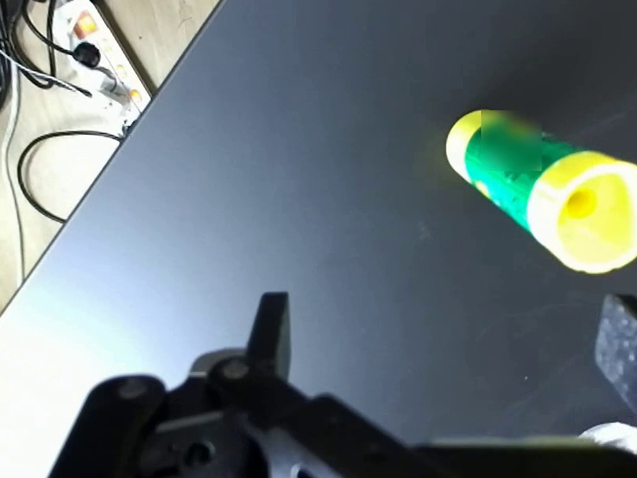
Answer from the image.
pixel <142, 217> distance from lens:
26.4 centimeters.
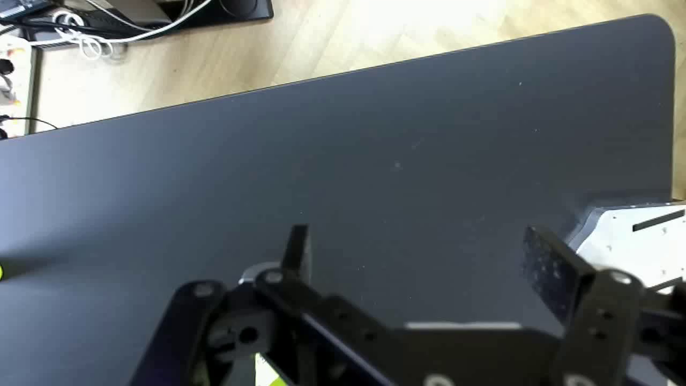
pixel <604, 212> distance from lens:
47.2 centimeters.
